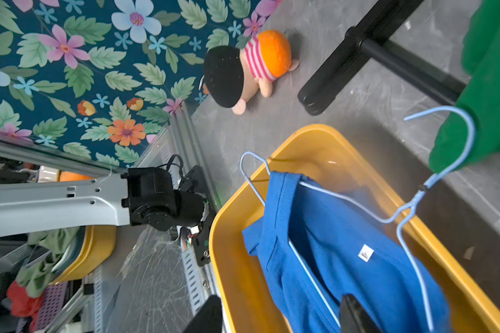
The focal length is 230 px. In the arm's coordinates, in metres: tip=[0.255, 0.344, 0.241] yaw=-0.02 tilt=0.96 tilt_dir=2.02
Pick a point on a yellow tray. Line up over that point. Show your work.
Yellow tray: pixel (317, 154)
Where the gripper would land: (376, 285)
Error right in the image ≈ -0.058 m
Error up in the image ≈ 0.160 m
Image right, in the arm's axes = (cos(yaw), sin(yaw)) = (cos(-0.02), sin(-0.02)) = (1.000, -0.020)
Image up, in the arm's axes = (-sin(yaw), cos(yaw)) = (0.020, 1.000)
Move = error right × image right + error up × image up = -0.058 × (1.000, -0.020) + 0.160 × (0.020, 1.000) = (-0.055, 0.161) m
Target = tip + move = (0.255, 0.344) + (-0.055, 0.161) = (0.200, 0.505) m
Distance to move = √((-0.055)² + 0.161²) = 0.170 m
Already lined up (within 0.02 m)? 0.170 ≥ 0.02, so no
